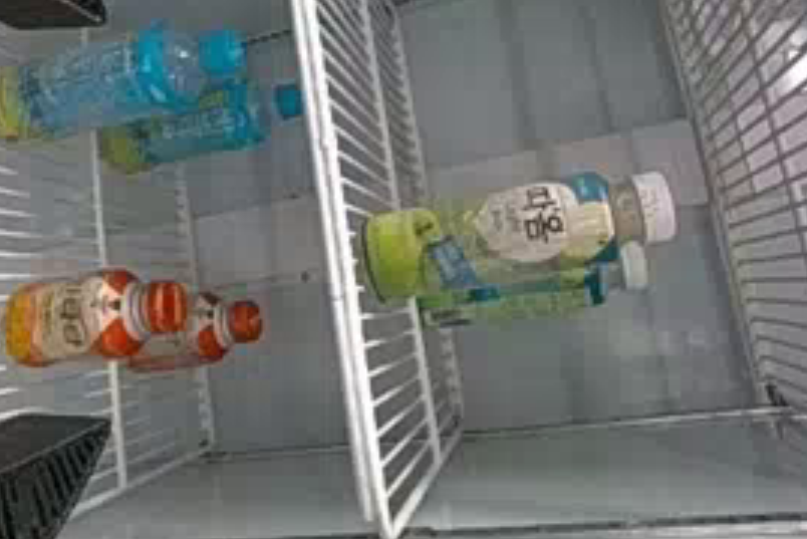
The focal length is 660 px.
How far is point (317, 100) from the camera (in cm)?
38.8
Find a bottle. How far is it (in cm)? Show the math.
Position in the image: (528, 233)
Edges: (368, 264), (672, 203)
Size in the image = √((672 − 368)² + (264 − 203)²) = 310 px
Actual size ≈ 17.6 cm
Depth = focal length × actual size ÷ size in the image = 660 × 17.6 ÷ 310 = 37.5 cm
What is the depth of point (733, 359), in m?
0.598
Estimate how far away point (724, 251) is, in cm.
60.7
